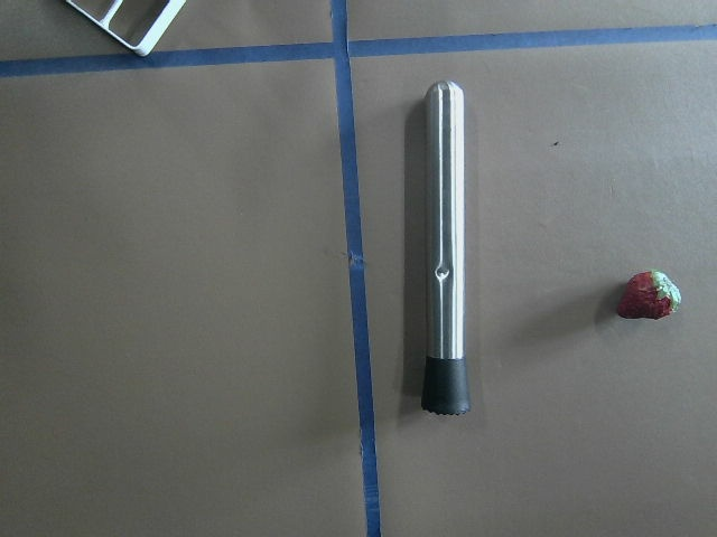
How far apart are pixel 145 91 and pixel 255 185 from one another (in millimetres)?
90

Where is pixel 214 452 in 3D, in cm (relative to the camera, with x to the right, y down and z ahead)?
(-9.7, 12.2, 35.0)

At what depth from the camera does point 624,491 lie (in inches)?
14.50

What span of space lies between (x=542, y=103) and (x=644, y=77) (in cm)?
7.1

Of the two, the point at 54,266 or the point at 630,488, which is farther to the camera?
the point at 630,488

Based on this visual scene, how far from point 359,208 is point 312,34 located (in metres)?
0.114

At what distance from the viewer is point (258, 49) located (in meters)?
0.329

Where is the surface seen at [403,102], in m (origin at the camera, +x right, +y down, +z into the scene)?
(0.029, -0.110, 0.337)

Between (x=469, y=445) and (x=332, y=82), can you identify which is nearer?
(x=332, y=82)

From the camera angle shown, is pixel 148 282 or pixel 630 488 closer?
pixel 148 282

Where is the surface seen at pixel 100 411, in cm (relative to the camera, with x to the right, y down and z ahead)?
(-17.1, 9.2, 34.3)

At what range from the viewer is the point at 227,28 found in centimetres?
32.7

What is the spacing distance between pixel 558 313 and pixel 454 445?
115mm

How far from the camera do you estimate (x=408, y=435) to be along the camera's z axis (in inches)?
14.04

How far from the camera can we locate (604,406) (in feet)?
1.188

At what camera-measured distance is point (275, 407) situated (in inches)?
13.78

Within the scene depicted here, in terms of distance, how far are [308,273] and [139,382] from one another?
0.435ft

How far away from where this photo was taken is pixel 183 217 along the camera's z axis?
0.336m

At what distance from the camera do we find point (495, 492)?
363 millimetres

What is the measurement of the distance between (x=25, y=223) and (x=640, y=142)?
404mm

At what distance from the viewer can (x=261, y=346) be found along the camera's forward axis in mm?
346
